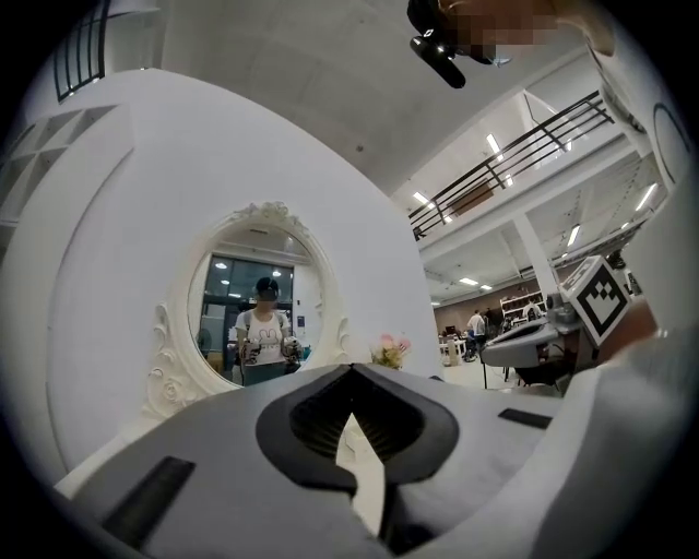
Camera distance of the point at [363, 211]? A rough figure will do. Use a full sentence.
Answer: The point at [363, 211] appears at a camera distance of 994 millimetres.
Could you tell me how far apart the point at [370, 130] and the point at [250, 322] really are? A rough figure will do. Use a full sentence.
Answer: The point at [370, 130] and the point at [250, 322] are 4858 millimetres apart.
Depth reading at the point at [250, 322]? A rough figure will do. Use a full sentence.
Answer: From the viewpoint of this photo, the point at [250, 322] is 492 millimetres away.
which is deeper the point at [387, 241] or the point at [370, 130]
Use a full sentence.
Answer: Of the point at [387, 241] and the point at [370, 130], the camera is farther from the point at [370, 130].
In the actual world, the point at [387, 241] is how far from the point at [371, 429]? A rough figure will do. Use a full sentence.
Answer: The vector from the point at [387, 241] to the point at [371, 429] has a length of 1028 millimetres.
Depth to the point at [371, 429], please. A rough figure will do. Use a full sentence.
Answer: The camera is separated from the point at [371, 429] by 76 millimetres.
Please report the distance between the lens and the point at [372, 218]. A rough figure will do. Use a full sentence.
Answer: The point at [372, 218] has a depth from the camera of 1031 millimetres.
